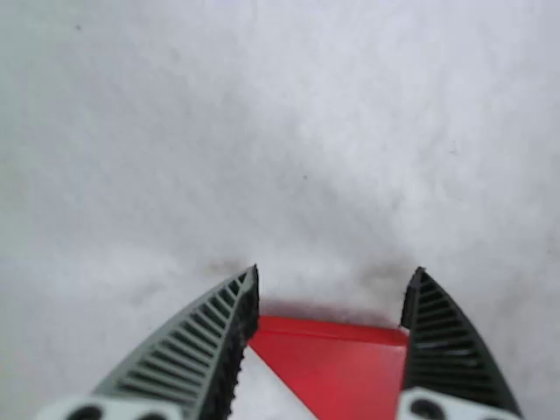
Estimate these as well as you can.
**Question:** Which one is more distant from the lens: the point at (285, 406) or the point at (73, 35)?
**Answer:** That's the point at (285, 406).

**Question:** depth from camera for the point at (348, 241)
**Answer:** It's about 120 mm away.

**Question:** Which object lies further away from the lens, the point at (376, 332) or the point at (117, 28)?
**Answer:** The point at (376, 332), it's more distant.

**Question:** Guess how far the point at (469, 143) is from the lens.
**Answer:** Approximately 112 mm.

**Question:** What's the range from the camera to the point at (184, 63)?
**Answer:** Roughly 106 mm from the viewpoint.

